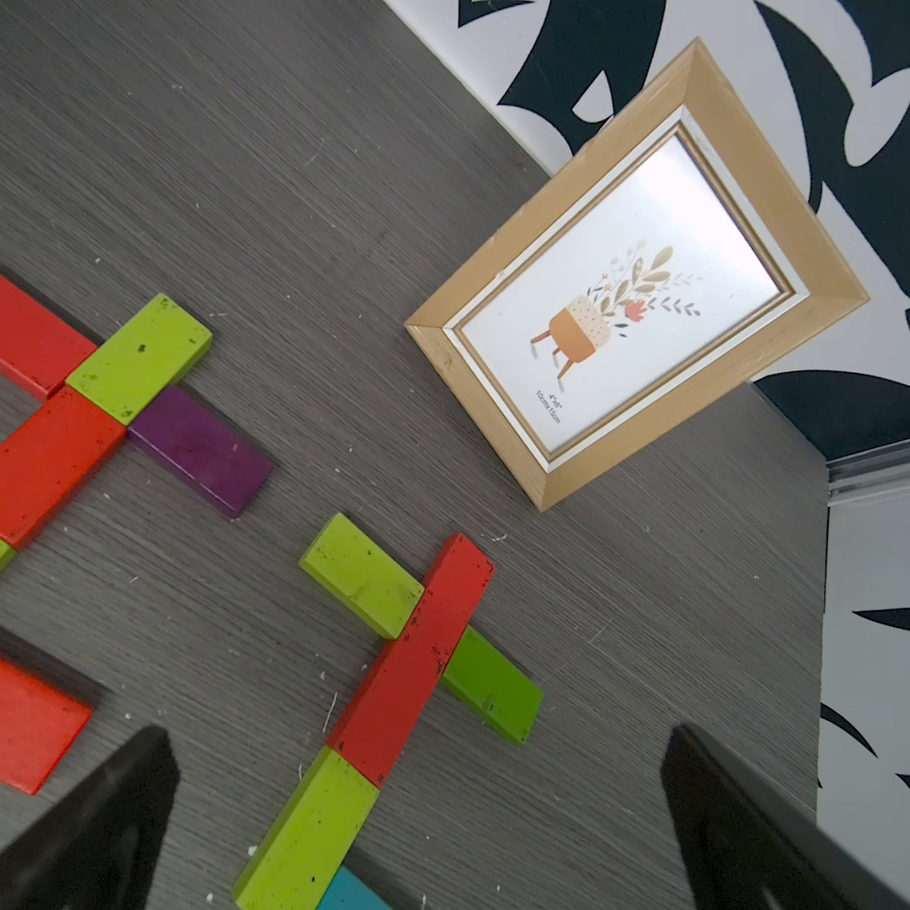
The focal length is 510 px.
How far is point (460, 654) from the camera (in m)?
0.266
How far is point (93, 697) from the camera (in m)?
0.203
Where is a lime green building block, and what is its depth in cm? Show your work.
Location: (296, 861)
Endpoints: (275, 821), (340, 863)
Apparent span = √((340 − 275)² + (863 − 821)²) = 77 px
Physical span ≈ 3.3 cm
Distance = focal length × physical span / apparent span = 510 × 3.3 / 77 = 21.9 cm
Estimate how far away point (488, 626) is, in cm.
29.4
